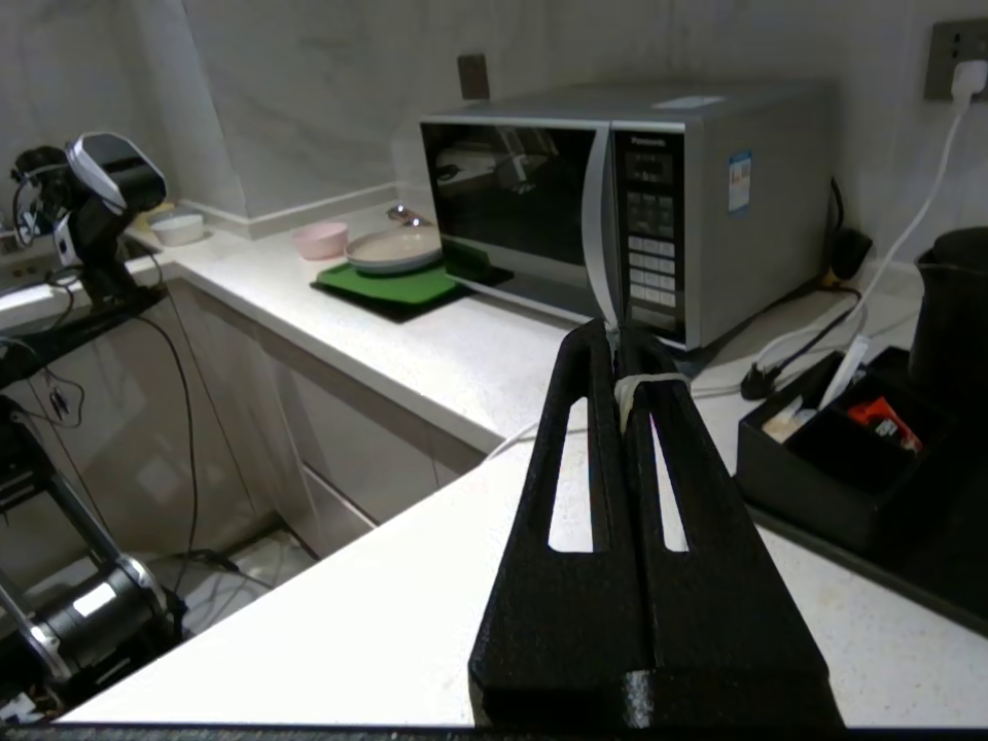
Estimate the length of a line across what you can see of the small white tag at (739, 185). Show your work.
Real span ≈ 6.3 cm
Edge pixels: (739, 210), (740, 153)
Apparent span = √((740 - 739)² + (210 - 153)²) = 57 px
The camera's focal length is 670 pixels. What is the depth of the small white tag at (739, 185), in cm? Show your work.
Distance = focal length × real span / apparent span = 670 × 6.3 / 57 = 74.1 cm
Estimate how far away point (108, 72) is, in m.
1.585
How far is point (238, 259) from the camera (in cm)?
140.6
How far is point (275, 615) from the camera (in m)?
0.530
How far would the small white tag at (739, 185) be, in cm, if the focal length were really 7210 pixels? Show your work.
Distance = focal length × real span / apparent span = 7210 × 6.3 / 57 = 796.9 cm
